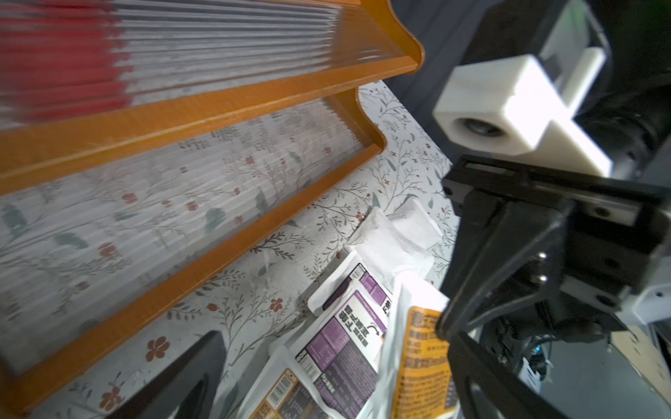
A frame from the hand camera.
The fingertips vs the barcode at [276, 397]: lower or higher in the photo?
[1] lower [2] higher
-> [2]
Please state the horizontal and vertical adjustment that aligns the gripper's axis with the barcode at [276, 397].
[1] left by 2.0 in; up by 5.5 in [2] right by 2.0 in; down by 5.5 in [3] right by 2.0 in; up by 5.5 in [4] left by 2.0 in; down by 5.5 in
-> [4]
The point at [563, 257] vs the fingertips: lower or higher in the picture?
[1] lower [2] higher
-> [2]
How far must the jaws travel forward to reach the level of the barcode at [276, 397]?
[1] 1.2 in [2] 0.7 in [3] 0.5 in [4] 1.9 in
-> [4]
